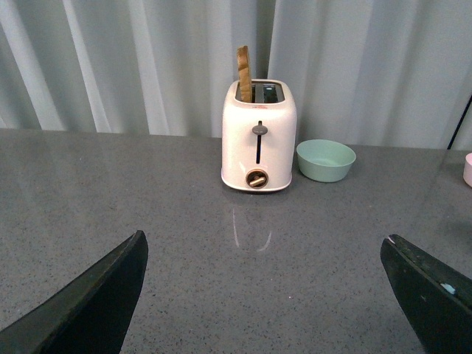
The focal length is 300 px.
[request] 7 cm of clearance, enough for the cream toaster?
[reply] No
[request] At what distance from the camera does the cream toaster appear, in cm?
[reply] 45.2
